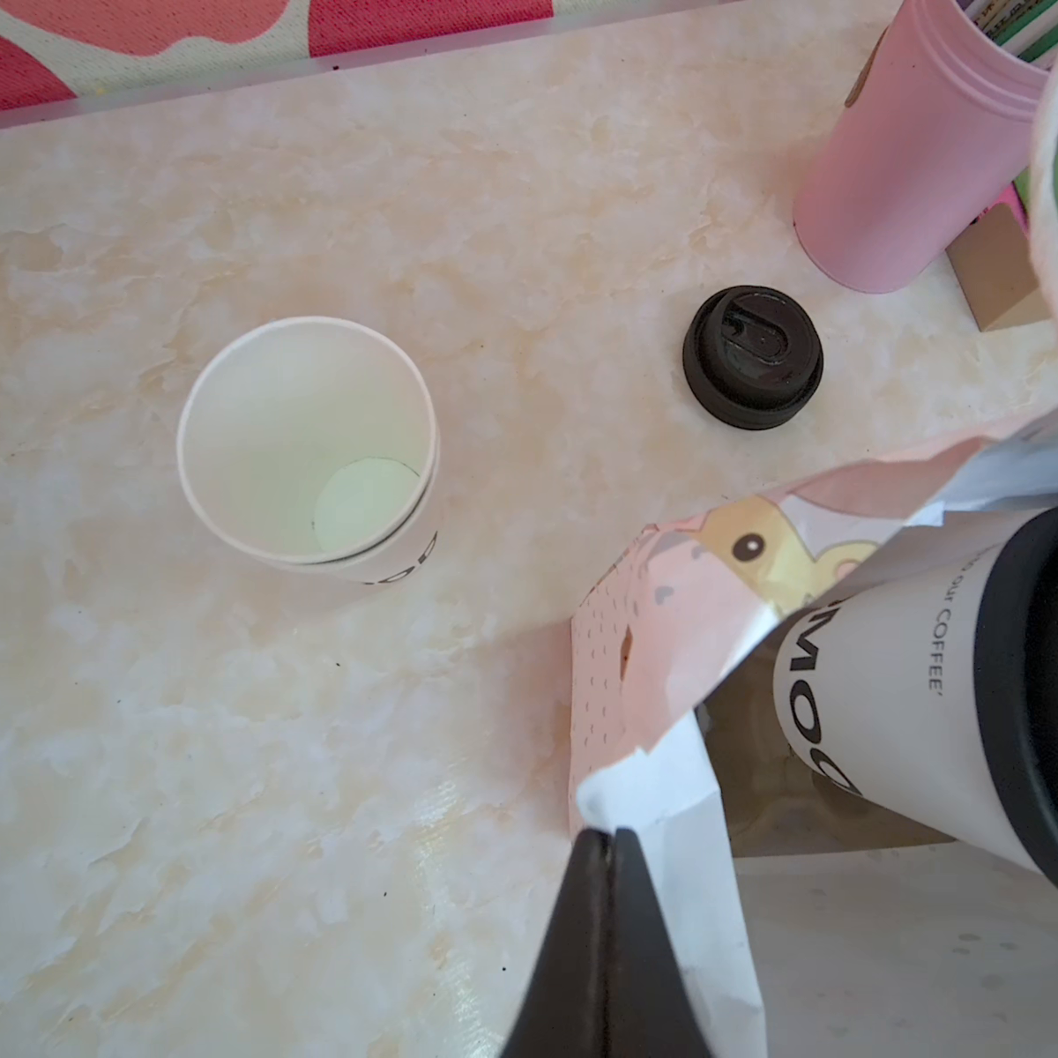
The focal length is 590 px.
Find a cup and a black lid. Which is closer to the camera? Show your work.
Cup: at (279, 391), depth ~ 24.4 cm
Black lid: at (750, 343), depth ~ 36.7 cm
Compare the depths: 24.4 < 36.7
Closer: cup
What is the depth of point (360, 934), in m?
0.28
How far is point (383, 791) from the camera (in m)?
0.30
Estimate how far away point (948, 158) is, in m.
0.31
